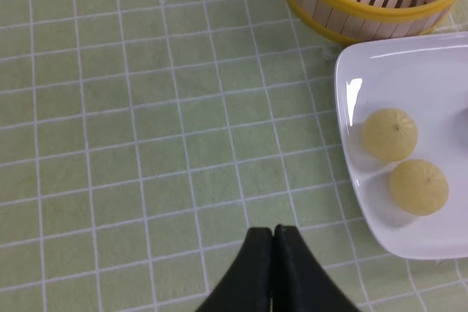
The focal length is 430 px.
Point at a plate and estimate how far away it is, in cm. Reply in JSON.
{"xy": [425, 62], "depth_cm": 50.1}
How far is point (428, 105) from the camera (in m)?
0.49
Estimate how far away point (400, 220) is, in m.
0.44
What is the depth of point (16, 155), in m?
0.44
